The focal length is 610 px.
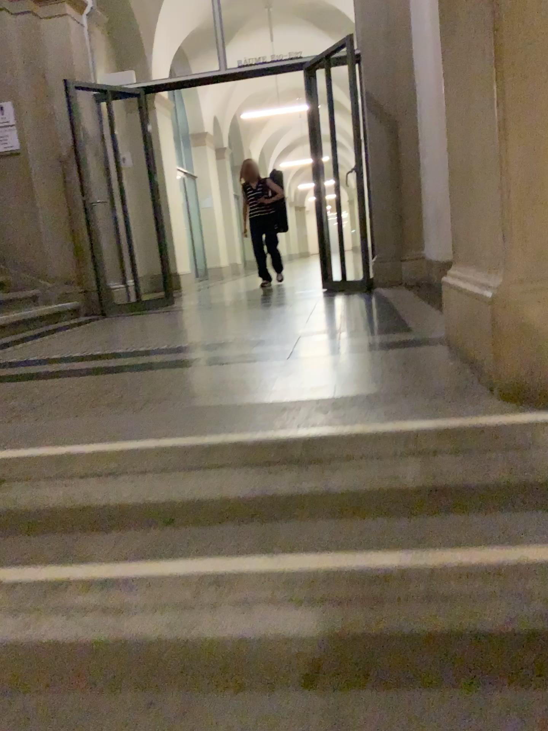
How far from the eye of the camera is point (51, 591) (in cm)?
124

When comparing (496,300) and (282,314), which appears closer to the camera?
(496,300)

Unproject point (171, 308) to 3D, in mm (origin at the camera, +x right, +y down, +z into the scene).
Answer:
(-716, -346, 4289)

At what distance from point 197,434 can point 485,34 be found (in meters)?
1.21

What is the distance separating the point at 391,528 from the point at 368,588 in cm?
14

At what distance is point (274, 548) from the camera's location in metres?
1.19

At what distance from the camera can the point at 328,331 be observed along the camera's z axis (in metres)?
2.76

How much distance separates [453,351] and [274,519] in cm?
101

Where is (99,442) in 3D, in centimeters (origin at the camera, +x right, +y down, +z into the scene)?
(-42, 21, 149)

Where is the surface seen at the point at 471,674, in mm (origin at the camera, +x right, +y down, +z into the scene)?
(331, 529, 1016)

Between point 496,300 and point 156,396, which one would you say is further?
point 156,396

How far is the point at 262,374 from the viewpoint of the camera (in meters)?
2.05

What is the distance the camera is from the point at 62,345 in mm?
3334

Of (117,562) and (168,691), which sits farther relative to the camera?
(117,562)

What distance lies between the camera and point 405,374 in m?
1.81

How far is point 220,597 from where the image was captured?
120cm

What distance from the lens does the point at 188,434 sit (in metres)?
1.48

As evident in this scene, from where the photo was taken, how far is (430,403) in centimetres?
150

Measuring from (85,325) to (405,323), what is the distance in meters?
2.20

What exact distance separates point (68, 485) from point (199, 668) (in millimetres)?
608

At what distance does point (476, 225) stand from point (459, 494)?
2.96 feet

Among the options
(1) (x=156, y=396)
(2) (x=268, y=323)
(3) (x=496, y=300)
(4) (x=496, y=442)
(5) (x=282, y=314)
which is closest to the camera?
(4) (x=496, y=442)

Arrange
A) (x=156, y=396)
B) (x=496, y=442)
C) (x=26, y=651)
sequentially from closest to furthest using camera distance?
(x=26, y=651), (x=496, y=442), (x=156, y=396)
